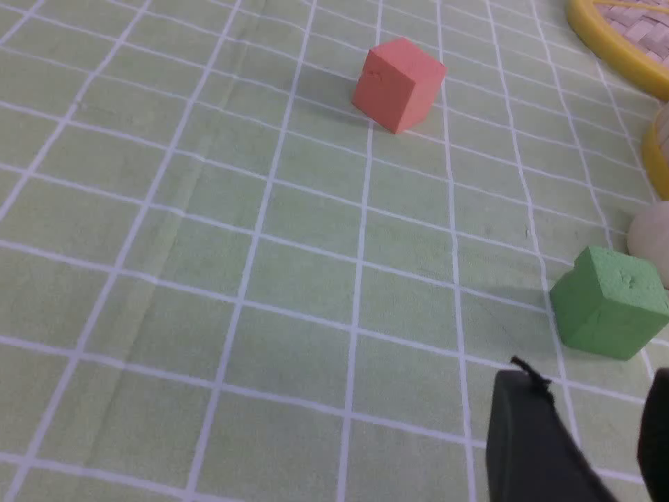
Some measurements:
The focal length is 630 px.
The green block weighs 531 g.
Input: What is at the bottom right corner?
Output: It is the black gripper, with its dark fingers partly in view.
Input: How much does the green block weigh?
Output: 531 g
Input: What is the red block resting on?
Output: The red block is on a green surface with a pale grid of lines.
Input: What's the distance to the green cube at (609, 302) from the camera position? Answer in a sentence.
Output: Measured from the camera, the green cube at (609, 302) is 265 millimeters away.
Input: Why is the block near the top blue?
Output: The block near the top is not blue; it is red.
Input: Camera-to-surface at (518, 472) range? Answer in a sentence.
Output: The distance from the camera to the surface at (518, 472) is 84 millimeters.
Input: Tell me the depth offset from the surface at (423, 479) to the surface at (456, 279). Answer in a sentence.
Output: The depth of the surface at (456, 279) exceeds that of the surface at (423, 479) by 74 millimeters.
